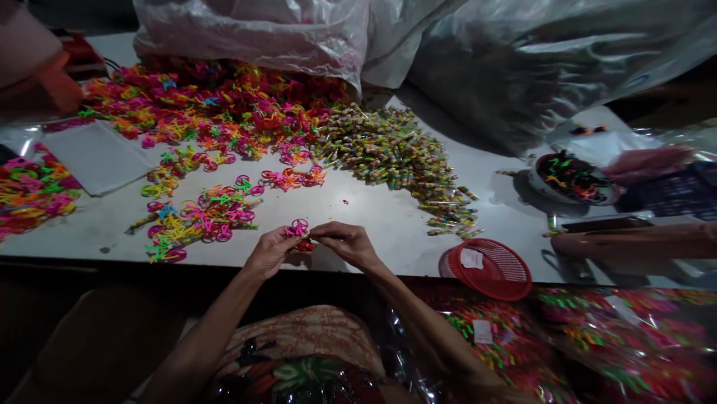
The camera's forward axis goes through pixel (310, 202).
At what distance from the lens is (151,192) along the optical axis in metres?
0.386

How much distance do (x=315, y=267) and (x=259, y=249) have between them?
13.3cm

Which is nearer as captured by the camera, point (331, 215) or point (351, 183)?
point (331, 215)

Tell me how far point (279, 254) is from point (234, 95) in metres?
0.536

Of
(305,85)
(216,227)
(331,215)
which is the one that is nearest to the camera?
(216,227)

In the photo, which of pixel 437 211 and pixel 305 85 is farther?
pixel 305 85

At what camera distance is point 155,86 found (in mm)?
502

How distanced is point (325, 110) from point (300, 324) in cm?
64.6

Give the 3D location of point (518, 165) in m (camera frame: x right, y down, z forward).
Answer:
(0.625, -0.146, 0.535)

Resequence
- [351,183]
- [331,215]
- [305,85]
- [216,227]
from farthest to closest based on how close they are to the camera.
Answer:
[305,85] > [351,183] > [331,215] > [216,227]

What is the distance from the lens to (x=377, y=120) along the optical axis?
0.451m

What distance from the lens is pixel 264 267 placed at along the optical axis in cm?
25.7

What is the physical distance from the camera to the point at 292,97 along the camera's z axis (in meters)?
0.506

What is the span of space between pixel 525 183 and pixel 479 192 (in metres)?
0.137

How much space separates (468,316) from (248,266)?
0.521 metres

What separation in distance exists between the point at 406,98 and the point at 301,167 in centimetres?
59.8

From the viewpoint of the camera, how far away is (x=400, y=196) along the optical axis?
0.444m

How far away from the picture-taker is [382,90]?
25.68 inches

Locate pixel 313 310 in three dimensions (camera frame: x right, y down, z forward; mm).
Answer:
(7, 271, 338)

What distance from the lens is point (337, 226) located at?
0.282 m

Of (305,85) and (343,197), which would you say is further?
(305,85)

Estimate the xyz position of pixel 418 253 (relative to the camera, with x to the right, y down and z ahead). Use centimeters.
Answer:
(23.3, 14.4, 38.1)

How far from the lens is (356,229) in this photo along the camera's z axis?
265 mm
